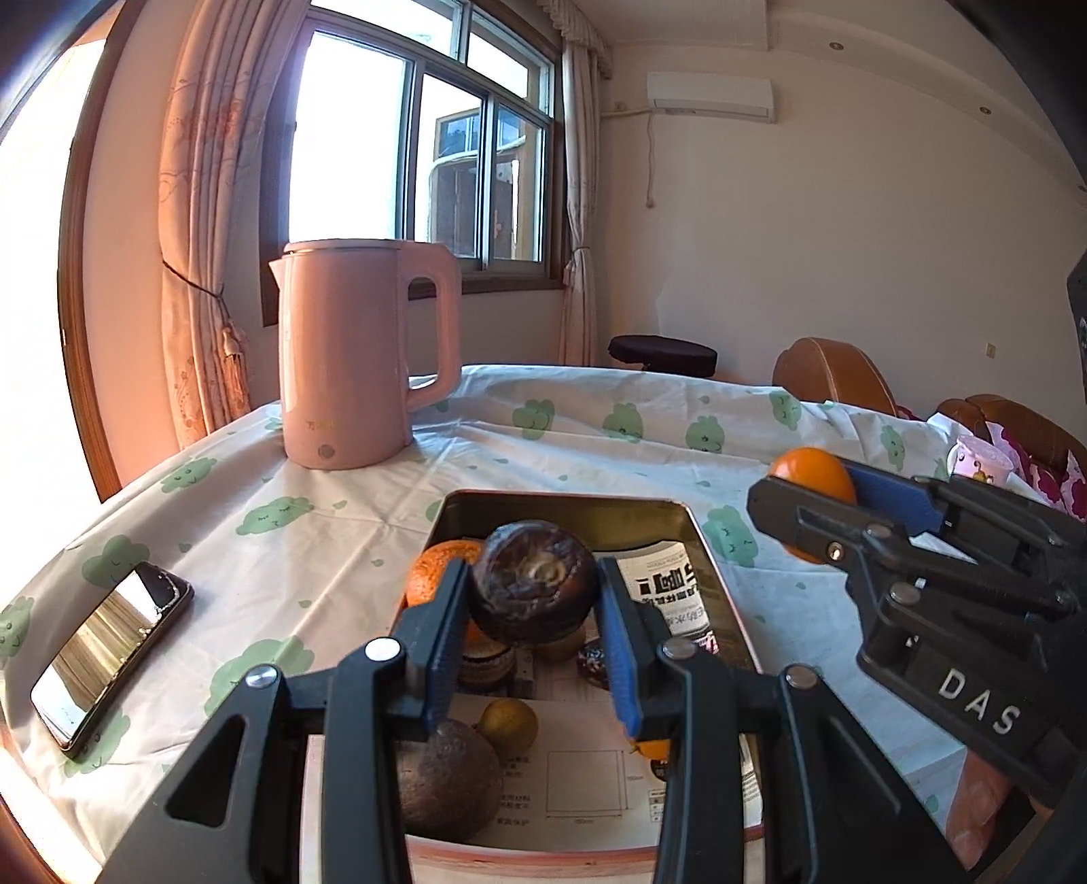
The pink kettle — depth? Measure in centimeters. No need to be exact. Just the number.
35
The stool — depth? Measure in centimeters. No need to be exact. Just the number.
200
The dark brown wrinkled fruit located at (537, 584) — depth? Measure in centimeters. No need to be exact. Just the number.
10
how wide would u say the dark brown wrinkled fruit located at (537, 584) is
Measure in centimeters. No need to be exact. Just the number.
3
